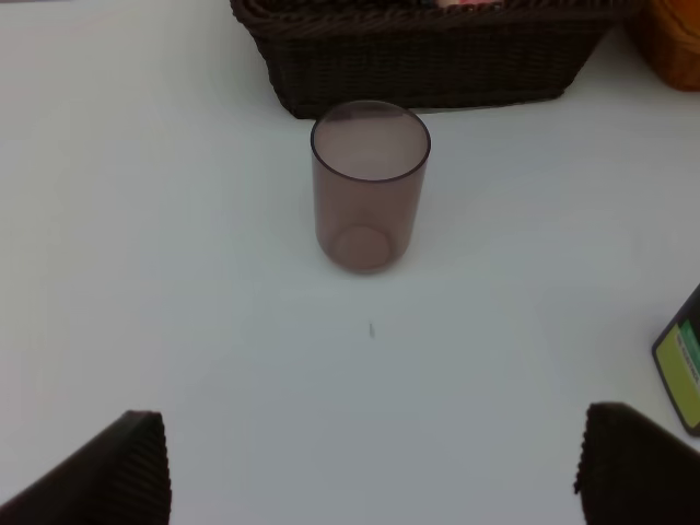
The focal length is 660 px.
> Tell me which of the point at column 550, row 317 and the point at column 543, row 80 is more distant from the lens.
the point at column 543, row 80
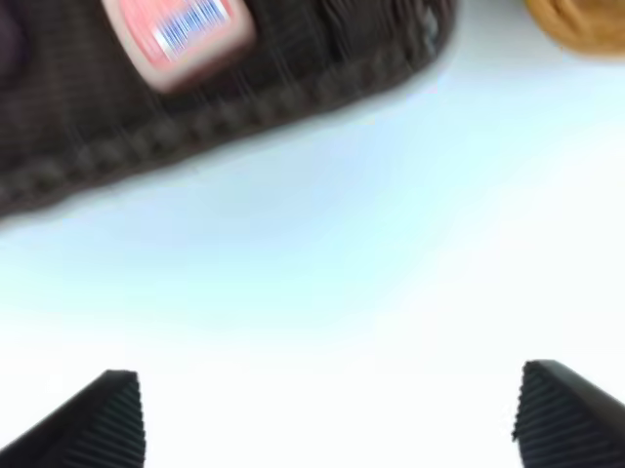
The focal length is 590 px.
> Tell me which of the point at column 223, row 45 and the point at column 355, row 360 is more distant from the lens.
the point at column 355, row 360
